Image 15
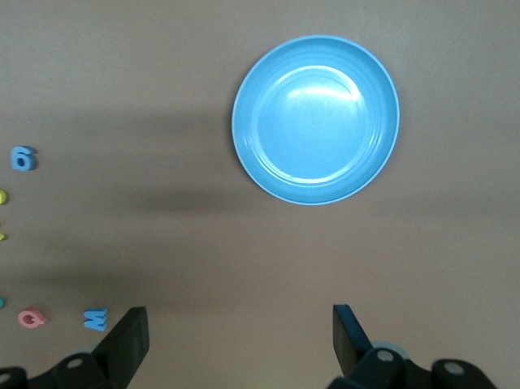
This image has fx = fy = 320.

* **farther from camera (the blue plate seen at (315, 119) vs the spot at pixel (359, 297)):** The spot at pixel (359, 297).
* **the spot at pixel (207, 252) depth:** 453 mm.
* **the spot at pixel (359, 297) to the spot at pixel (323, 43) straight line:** 357 mm.
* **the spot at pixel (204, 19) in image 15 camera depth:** 357 mm.
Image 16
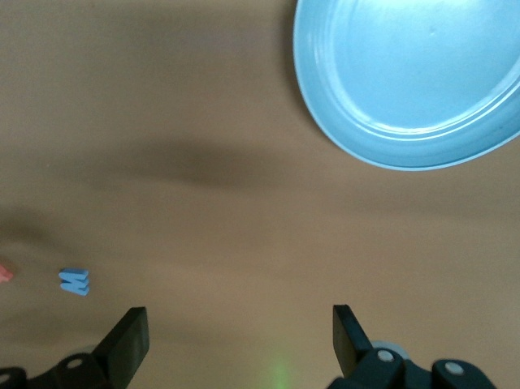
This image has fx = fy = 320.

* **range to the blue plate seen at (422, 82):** 236 mm.
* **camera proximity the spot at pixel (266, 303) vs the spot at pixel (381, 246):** The spot at pixel (381, 246).
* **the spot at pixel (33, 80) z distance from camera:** 258 mm.
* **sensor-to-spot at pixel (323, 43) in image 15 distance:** 348 mm.
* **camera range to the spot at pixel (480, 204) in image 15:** 423 mm.
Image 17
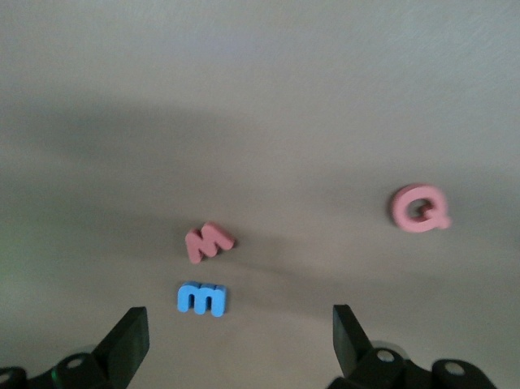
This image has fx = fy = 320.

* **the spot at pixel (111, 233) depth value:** 246 mm.
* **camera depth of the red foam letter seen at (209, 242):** 229 mm.
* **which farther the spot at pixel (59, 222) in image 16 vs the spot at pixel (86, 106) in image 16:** The spot at pixel (59, 222) in image 16.
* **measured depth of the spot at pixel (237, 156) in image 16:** 283 mm.
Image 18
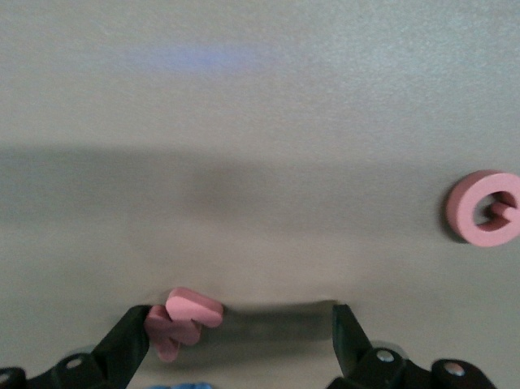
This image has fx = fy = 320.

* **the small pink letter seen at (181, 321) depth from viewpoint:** 138 mm.
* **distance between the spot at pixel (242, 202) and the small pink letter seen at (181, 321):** 60 mm.
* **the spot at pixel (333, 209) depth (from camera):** 137 mm.
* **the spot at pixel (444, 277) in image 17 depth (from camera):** 229 mm.
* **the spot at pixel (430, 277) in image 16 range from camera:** 344 mm.
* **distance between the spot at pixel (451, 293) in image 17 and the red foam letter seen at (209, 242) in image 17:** 185 mm.
